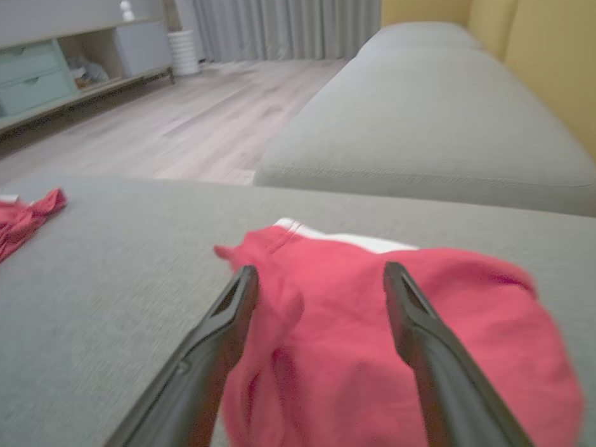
depth reading for the spot at pixel column 35, row 74 ... 1835 millimeters
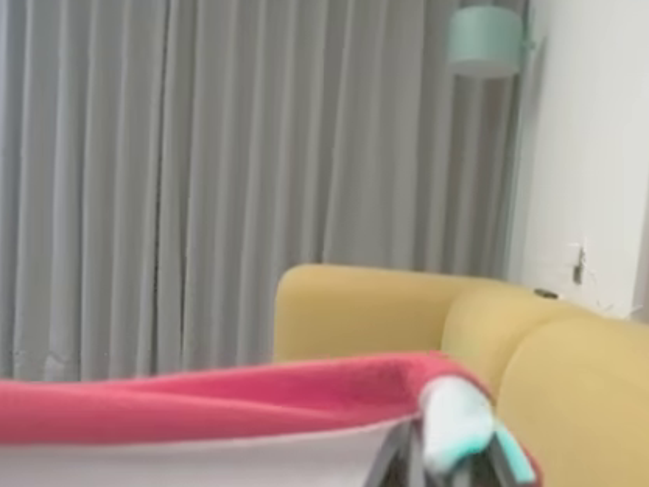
depth reading for the spot at pixel column 427, row 2 ... 3539 millimeters
